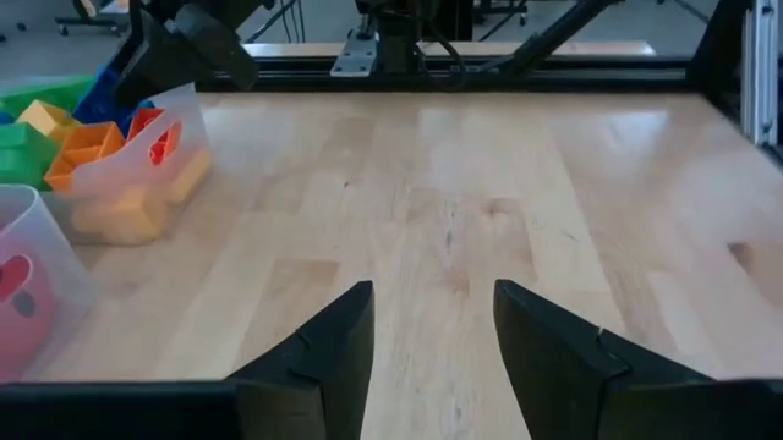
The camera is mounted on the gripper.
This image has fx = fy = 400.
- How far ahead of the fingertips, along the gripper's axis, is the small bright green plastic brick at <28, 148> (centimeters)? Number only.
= 17.0
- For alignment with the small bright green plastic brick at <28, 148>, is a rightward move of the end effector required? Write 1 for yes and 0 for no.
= 0
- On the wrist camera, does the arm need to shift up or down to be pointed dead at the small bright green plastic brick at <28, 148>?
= up
